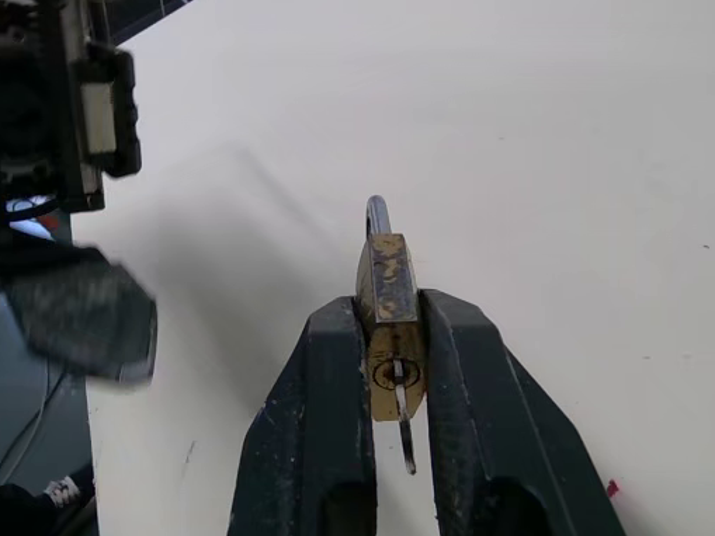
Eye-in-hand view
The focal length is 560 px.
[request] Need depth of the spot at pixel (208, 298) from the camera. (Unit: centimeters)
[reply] 27.1 cm
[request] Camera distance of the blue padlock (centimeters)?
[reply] Not in frame
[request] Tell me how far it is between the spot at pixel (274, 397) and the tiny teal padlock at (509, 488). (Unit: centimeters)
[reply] Not in this picture
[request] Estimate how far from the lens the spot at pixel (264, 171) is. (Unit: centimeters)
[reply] 32.6 cm
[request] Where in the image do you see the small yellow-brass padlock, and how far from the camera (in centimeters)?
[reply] (388, 305), 9.0 cm
